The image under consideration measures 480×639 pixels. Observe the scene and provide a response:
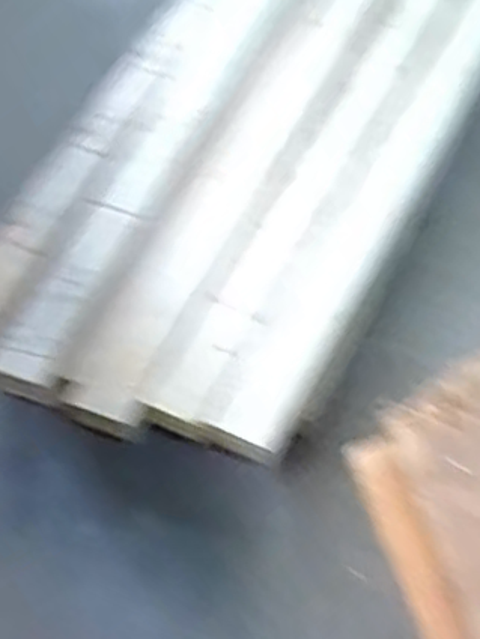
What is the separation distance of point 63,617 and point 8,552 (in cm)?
9.0

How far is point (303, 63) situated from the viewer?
122.9 cm

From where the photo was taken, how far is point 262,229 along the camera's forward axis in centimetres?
107.6

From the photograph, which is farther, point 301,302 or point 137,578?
point 301,302

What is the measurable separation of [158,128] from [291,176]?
0.21 metres

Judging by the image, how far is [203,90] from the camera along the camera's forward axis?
125.7 centimetres

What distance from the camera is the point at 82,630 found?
84.8 centimetres

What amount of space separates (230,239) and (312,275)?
112 mm

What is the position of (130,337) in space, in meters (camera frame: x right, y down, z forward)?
(-0.122, 0.021, 0.948)

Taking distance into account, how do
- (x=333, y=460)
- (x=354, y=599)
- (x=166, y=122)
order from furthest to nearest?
1. (x=166, y=122)
2. (x=333, y=460)
3. (x=354, y=599)

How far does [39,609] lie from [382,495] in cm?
38.4

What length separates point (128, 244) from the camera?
1054 mm

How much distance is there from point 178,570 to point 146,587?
0.123ft

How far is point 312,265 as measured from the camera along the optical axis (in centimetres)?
104.3

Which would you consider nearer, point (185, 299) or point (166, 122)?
point (185, 299)

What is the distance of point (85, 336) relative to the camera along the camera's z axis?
0.97m

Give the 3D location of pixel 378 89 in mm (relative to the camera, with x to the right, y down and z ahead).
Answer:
(189, -313, 1205)

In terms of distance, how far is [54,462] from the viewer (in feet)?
3.04

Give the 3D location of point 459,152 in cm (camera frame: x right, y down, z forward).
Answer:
(29.6, -22.3, 117.9)

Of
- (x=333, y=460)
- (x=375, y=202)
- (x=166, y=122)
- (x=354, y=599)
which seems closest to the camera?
(x=354, y=599)

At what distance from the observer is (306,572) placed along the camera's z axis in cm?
87.7

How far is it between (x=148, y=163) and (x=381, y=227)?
1.089ft
